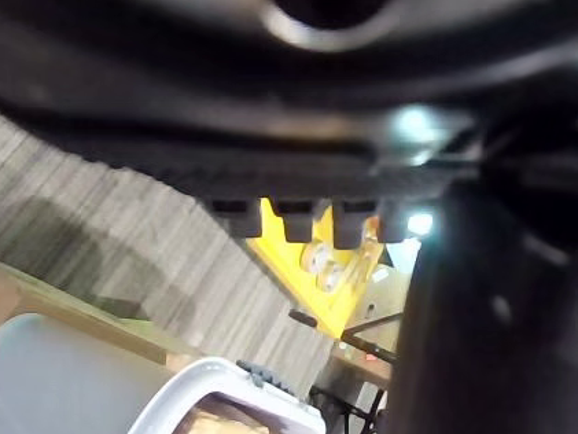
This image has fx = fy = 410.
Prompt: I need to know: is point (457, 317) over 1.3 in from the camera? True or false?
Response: true

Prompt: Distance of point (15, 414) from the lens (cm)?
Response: Maybe 44.3 cm.

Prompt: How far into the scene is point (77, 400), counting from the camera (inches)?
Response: 16.2 in or so.

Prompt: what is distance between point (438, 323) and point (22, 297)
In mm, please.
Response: roughly 644 mm

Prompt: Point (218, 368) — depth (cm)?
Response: That's 41.6 cm.

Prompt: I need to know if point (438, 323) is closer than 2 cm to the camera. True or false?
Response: false

